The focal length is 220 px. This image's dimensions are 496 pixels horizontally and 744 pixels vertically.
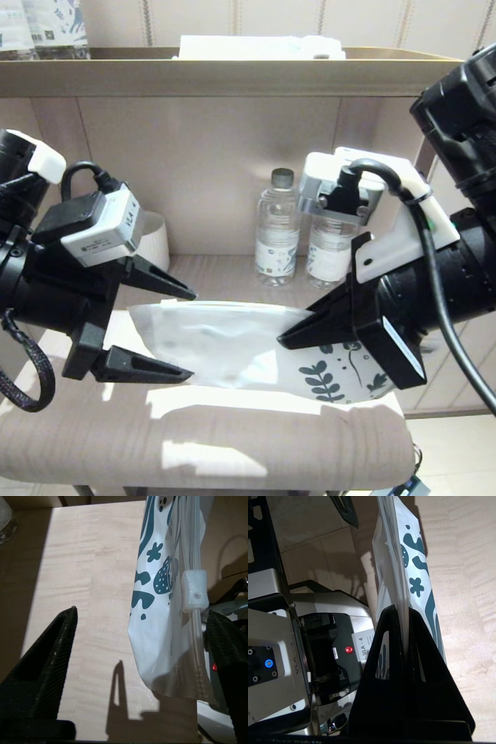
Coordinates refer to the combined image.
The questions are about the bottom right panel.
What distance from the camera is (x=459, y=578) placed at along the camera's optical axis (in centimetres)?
27.2

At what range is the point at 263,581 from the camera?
436 millimetres

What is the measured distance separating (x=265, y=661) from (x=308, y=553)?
30.65 inches

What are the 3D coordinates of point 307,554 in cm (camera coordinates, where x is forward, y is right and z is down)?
(109.7, -31.4, -32.0)

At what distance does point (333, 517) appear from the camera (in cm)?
110.9

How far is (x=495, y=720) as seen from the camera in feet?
0.82

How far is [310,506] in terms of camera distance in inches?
44.55

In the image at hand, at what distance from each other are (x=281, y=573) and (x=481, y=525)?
0.37 m

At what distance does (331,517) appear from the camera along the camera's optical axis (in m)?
1.11

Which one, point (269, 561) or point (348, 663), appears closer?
point (269, 561)

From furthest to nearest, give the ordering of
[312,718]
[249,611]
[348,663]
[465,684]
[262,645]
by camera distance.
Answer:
[348,663] > [312,718] > [262,645] > [249,611] > [465,684]

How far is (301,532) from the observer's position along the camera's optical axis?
1119 millimetres

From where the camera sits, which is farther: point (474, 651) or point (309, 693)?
point (309, 693)

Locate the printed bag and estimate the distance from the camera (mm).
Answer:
[414, 565], 152 mm

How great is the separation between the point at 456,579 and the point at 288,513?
1131mm

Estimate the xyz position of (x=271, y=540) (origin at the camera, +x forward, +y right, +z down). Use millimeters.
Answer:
(457, -203, -163)

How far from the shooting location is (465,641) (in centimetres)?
26.3

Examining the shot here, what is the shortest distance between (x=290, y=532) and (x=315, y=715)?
98.4 centimetres
